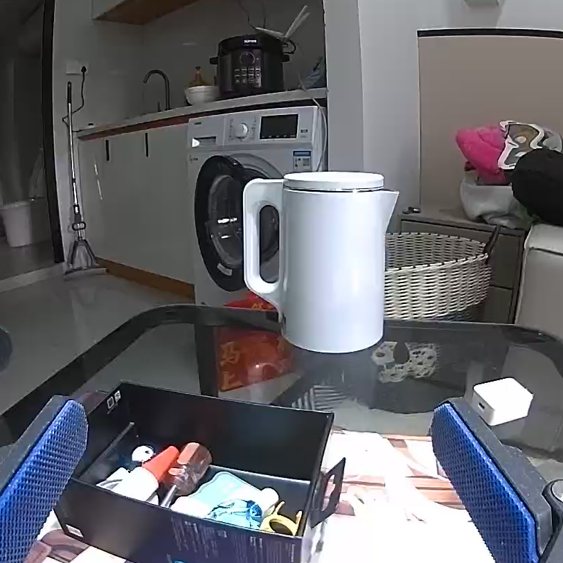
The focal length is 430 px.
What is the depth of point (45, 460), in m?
0.086
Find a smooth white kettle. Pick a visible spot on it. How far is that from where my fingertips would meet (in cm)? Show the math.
Where the fingertips would meet: pixel (262, 400), depth ≈ 12.9 cm
Smooth white kettle: pixel (326, 295), depth ≈ 53.2 cm
Forward = object depth − fingertip depth = 53.2 − 12.9 = 40.3 cm
Right of the fingertips ≈ 8.3 cm
Down from the fingertips ≈ -2.2 cm
Straight-line distance = √(forward² + right² + down²) = √(40.3² + 8.3² + (-2.2)²) = 41.2 cm
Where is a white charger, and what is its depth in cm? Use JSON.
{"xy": [499, 401], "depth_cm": 36.6}
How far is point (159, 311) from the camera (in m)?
0.711
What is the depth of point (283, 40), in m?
1.502
